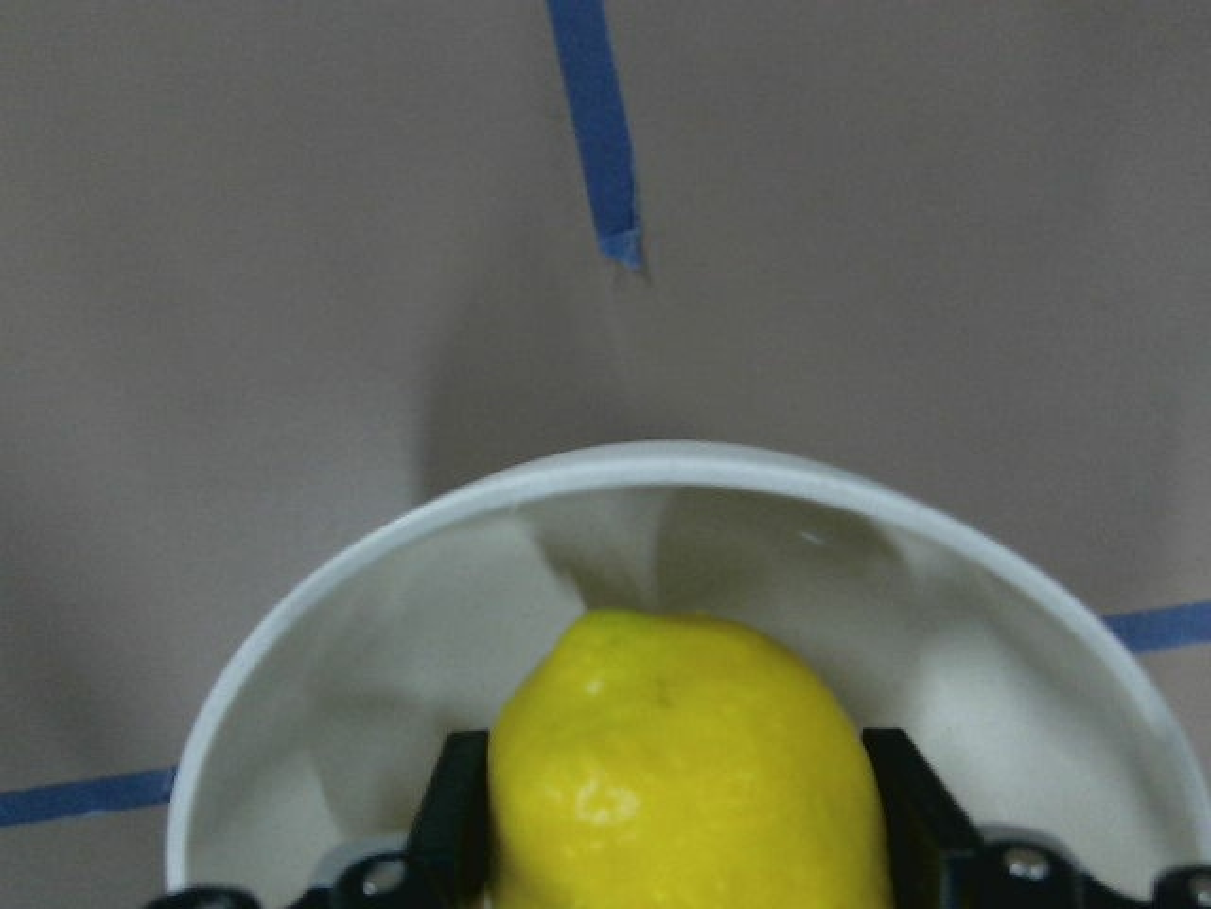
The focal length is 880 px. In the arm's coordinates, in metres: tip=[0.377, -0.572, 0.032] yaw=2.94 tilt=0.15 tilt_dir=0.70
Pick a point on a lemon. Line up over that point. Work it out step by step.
Lemon: at (682, 758)
Going straight down, the gripper lands at: (674, 771)
Error right in the picture ≈ 0.001 m
Error up in the picture ≈ 0.019 m
Picture right, in the arm's axes = (cos(yaw), sin(yaw)) = (cos(2.94), sin(2.94)) = (-0.980, 0.200)
Picture up, in the arm's axes = (-sin(yaw), cos(yaw)) = (-0.200, -0.980)
Move = error right · picture right + error up · picture up = 0.001 · (-0.980, 0.200) + 0.019 · (-0.200, -0.980) = (-0.005, -0.018) m
Goal = tip + move = (0.377, -0.572) + (-0.005, -0.018) = (0.372, -0.590) m
Distance to move = √((-0.005)² + (-0.018)²) = 0.019 m
Lined up before the move (within 0.02 m)? 0.019 < 0.02, so yes
